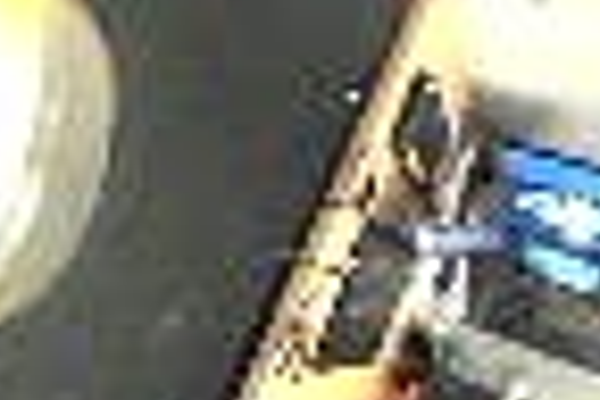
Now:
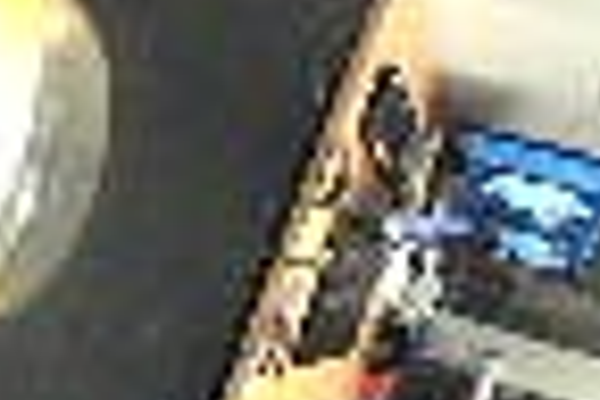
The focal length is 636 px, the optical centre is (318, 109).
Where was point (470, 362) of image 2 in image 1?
[495, 379]
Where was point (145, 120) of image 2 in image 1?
[155, 126]
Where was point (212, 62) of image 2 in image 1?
[233, 70]
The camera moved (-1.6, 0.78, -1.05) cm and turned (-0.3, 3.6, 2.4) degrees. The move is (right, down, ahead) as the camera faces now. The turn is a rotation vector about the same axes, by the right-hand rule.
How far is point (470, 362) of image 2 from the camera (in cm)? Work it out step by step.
Match in image 1: (495, 379)
Lens distortion: too large to triangulate
Depth ≈ 237.8 cm
